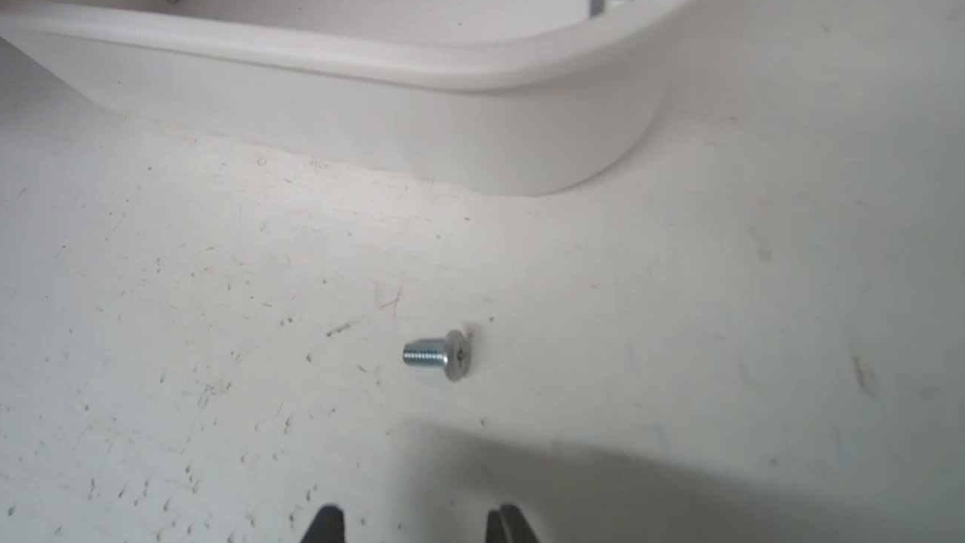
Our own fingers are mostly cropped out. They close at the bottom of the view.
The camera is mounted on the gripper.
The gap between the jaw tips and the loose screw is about 4.4 centimeters.
